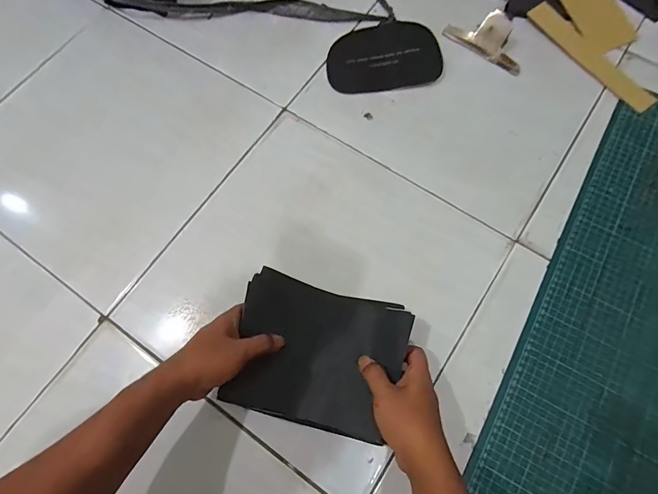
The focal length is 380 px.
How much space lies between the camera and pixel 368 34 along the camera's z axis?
2.127ft

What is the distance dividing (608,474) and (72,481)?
1.787 feet

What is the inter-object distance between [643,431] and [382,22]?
69.6 cm

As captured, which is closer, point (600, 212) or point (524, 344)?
point (524, 344)

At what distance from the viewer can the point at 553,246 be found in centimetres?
52.3

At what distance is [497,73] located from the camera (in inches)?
24.21

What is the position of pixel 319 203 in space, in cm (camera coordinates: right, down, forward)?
(-1.4, -6.2, 53.9)

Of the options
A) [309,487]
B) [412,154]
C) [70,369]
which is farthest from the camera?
[412,154]

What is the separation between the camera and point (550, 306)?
49.5 centimetres

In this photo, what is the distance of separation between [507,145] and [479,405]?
37.6 centimetres

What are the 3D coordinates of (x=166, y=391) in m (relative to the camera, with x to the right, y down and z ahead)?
(-0.153, 0.136, 0.360)

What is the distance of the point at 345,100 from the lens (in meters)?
0.607

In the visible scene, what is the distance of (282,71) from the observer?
26.06 inches

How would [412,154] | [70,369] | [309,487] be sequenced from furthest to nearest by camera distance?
1. [412,154]
2. [70,369]
3. [309,487]

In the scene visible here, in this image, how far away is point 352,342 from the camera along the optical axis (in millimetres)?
455

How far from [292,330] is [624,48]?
27.54 inches

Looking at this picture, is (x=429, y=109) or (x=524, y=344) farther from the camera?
(x=429, y=109)

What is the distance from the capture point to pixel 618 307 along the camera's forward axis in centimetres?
49.3

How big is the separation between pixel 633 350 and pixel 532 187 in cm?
24.5

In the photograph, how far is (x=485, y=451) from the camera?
1.456 feet

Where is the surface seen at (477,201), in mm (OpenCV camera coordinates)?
(218, -67, 561)

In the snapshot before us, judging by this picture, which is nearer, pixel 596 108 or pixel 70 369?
pixel 70 369

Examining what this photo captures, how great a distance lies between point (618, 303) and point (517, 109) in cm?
31.4
